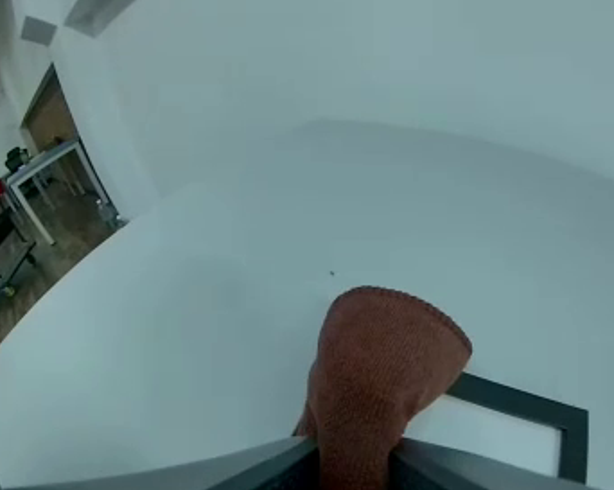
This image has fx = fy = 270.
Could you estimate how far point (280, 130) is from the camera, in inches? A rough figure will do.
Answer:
Roughly 35 in from the viewpoint.
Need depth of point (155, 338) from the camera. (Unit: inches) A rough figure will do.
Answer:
Its depth is about 8 in.
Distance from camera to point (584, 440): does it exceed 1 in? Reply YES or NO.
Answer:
YES
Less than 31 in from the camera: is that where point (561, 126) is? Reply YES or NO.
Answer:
YES
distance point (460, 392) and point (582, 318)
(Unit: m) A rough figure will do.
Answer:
About 0.13 m apart.
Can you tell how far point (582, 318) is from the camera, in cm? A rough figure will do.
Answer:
I'd say 14 cm.
